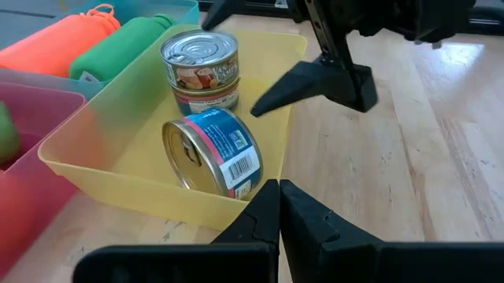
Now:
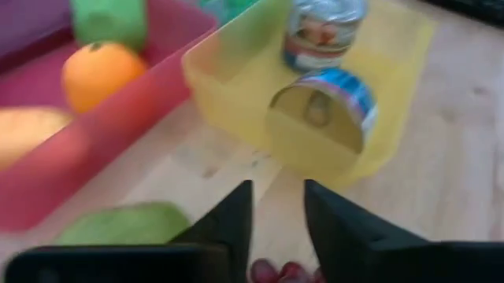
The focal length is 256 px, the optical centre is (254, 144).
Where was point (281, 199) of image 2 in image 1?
hidden
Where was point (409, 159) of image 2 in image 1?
[328, 171]
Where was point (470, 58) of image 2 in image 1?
[358, 56]
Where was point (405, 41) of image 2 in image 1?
[292, 59]
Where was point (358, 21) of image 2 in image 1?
[232, 57]
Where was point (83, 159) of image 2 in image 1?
out of view
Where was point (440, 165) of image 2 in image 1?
[359, 166]
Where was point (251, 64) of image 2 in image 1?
[149, 126]
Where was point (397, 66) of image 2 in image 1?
hidden
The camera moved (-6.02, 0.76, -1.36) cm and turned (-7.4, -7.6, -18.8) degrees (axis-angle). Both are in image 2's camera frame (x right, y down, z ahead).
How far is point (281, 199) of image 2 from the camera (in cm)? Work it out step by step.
Same point in image 1: hidden, so can't triangulate
Depth by eye ≈ 22.2 cm
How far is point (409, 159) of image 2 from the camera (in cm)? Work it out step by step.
Same point in image 1: (328, 171)
Lens distortion: small
Without the rotation = (328, 171) rotated by (7.4, 7.6, 18.8) degrees = (357, 168)
Parallax in x = 357 − 409 = -52 px
Pixels from centre = 357 − 254 = 103 px
Depth = (focal length × move right − pixels from centre × move ahead) / parallax = (256 × (-6.02) − 103 × (-1.36)) / (-52) = (-1541.12 − (-140.08)) / (-52) = -1401.04 / (-52) = 26.9 cm
